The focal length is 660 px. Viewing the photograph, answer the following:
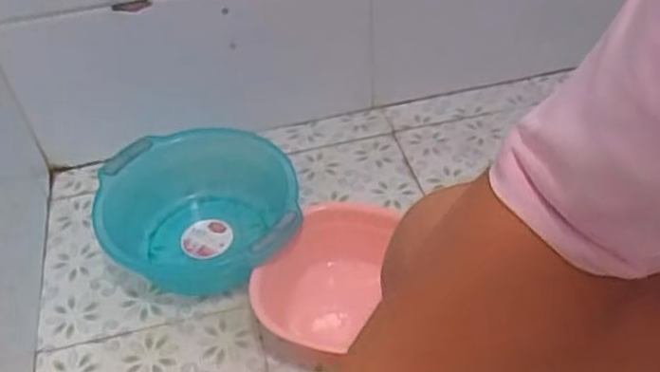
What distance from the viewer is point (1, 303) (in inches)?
39.62

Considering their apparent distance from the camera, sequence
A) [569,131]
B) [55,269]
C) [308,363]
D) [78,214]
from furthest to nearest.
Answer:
1. [78,214]
2. [55,269]
3. [308,363]
4. [569,131]

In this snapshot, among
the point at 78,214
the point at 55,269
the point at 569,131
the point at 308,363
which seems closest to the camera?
the point at 569,131

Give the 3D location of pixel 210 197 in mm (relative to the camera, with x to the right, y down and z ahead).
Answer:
(-205, 20, 1133)

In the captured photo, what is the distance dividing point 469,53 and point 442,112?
0.412 ft

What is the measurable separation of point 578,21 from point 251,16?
1.974 feet

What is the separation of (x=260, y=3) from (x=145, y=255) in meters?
0.451

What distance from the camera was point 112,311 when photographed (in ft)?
3.184

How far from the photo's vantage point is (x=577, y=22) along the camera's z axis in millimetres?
1218

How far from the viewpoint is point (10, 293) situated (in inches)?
40.70

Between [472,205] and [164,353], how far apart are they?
704 mm

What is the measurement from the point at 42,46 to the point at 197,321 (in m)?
0.537

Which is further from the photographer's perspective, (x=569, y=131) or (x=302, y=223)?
(x=302, y=223)

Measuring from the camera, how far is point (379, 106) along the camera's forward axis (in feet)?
4.200

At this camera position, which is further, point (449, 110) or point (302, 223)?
point (449, 110)

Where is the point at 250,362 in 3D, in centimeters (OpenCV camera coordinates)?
(-10.7, 23.8, 88.7)

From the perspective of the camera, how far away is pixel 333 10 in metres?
1.159

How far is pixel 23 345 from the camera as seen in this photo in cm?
94.4

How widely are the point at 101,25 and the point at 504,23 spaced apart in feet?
2.352

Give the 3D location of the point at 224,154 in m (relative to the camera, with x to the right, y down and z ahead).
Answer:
(-0.178, -0.053, 1.108)

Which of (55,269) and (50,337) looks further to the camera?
(55,269)

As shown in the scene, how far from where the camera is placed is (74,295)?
1.002 meters

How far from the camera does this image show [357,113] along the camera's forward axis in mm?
1271
